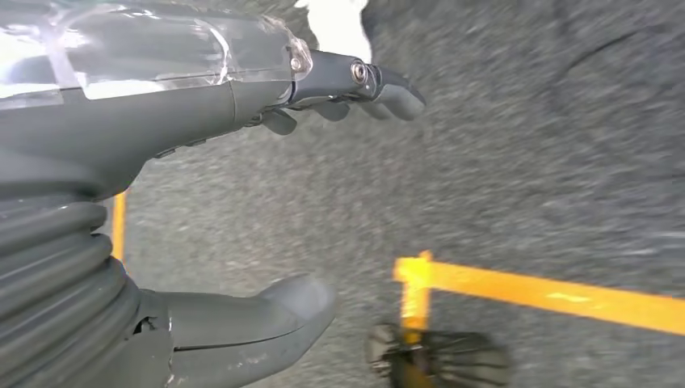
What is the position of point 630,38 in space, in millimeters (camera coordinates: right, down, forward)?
(375, -199, 449)

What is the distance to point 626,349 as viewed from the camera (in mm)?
422

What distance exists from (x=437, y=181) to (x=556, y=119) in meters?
0.18

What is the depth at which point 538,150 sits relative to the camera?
48.9 cm

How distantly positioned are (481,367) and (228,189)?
0.60 meters

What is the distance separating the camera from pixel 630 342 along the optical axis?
1.381ft

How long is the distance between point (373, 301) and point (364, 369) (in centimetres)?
11.3

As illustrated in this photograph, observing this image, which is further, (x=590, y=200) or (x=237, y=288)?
(x=237, y=288)

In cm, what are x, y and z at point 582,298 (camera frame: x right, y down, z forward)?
(31.2, 13.9, 44.8)

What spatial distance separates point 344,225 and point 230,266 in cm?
29.5

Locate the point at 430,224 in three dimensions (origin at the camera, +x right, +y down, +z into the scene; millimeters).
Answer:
(139, 52, 554)

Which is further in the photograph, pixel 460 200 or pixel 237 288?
pixel 237 288

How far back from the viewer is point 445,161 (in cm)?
55.1

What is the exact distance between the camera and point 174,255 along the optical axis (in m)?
0.85

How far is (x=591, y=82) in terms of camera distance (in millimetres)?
465

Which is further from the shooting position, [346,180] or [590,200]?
[346,180]

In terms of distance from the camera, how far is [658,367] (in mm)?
407

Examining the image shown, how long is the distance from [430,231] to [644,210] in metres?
0.27

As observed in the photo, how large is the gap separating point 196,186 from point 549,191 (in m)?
0.73

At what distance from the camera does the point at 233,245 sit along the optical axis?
75.7 centimetres

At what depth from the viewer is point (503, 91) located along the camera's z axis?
51.8 cm
